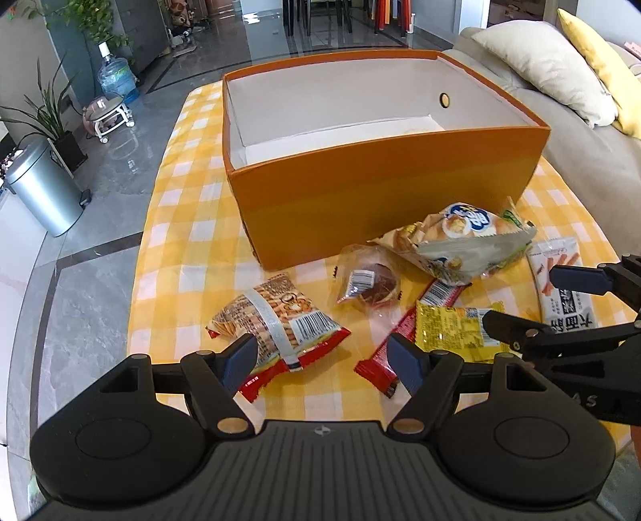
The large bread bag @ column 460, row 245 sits 19 cm from the camera.
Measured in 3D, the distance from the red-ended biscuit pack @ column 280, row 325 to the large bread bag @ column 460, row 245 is 13 cm.
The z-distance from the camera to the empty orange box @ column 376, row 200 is 23 cm.
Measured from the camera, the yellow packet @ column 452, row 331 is 21 cm away.
